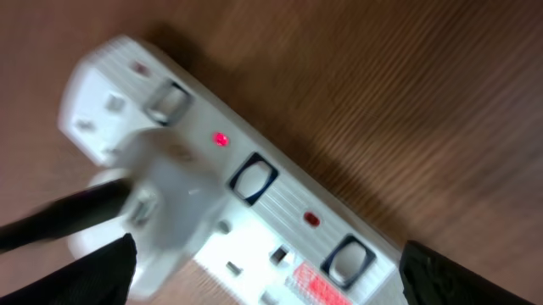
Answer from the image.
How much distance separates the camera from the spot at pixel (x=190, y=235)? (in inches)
4.2 in

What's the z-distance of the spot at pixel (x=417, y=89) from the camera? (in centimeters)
11.6 cm

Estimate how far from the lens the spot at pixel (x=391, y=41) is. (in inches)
4.6 in

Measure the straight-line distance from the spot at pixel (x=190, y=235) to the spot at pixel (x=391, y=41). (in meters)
0.115 m

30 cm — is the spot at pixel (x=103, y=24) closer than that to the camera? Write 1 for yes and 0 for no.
1

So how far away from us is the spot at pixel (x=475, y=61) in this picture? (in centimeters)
10.7 cm

